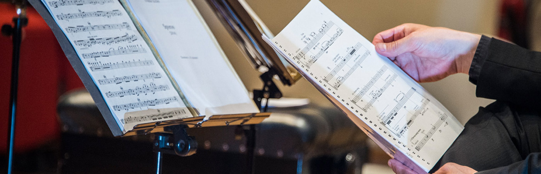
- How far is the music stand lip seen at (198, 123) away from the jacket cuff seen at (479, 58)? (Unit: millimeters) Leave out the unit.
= 621
